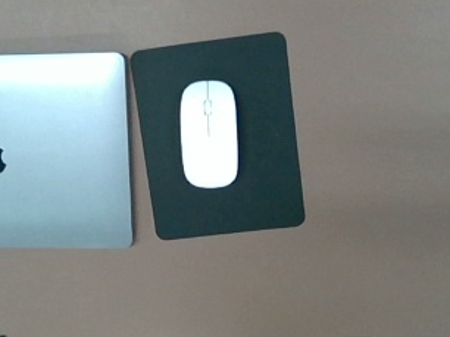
length (the white mouse): 11.1 cm
the white mouse width: 5.6 cm
the silver laptop seen at x=3, y=149 ↔ the white mouse seen at x=209, y=105 distance: 23.0 cm
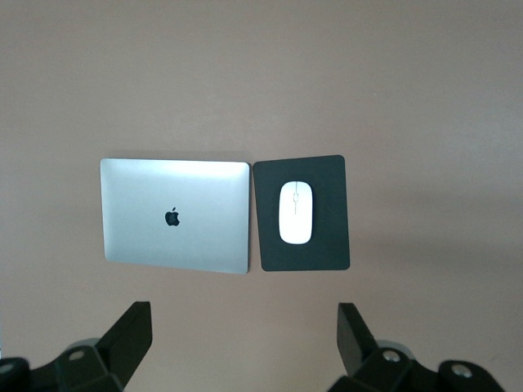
the silver laptop width: 21.0 cm
the white mouse seen at x=297, y=192 ↔ the silver laptop seen at x=176, y=214 distance: 23.6 cm
